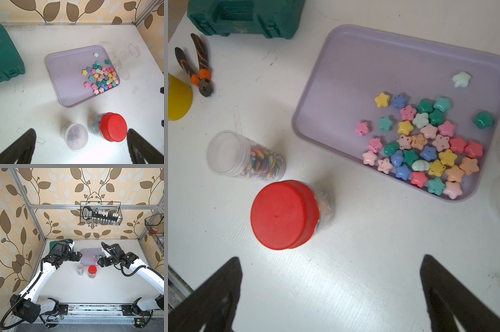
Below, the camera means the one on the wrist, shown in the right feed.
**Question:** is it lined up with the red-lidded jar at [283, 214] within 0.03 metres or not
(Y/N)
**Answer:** N.

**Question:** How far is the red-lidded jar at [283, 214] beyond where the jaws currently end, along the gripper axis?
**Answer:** 0.088 metres or so.

